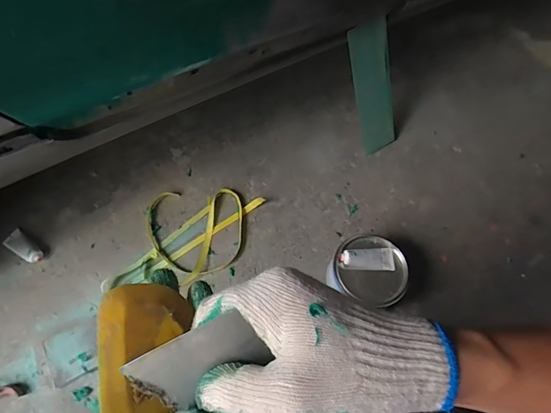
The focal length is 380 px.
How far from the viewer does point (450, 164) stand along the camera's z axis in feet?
3.210

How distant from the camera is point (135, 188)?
896 mm

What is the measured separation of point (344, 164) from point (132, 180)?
525 millimetres

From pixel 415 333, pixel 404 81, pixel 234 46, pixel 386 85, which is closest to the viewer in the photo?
pixel 415 333

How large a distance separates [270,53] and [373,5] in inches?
9.18

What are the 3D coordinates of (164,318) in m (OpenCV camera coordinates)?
(-0.068, 0.068, 0.227)

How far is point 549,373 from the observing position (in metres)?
0.203

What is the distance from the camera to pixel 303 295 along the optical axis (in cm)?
19.3

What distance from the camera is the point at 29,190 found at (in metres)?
0.864

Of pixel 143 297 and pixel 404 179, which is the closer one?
pixel 143 297

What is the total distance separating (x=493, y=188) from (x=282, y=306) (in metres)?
0.889

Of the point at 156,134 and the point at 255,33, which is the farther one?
the point at 156,134

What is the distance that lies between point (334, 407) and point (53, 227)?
0.851 metres

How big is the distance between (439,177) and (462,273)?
255mm

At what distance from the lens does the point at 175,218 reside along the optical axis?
0.868 meters

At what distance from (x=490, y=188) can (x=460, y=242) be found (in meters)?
0.147

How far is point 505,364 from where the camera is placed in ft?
0.646

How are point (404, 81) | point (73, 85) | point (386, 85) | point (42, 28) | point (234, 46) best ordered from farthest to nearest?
1. point (404, 81)
2. point (386, 85)
3. point (234, 46)
4. point (73, 85)
5. point (42, 28)

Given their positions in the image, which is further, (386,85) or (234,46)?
(386,85)

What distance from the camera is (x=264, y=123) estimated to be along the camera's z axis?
1002 mm

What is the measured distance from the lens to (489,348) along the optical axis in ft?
0.653

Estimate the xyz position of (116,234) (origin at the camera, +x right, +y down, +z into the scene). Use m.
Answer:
(-0.361, 0.064, 0.842)

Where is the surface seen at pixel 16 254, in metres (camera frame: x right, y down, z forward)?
(-0.559, 0.104, 0.792)
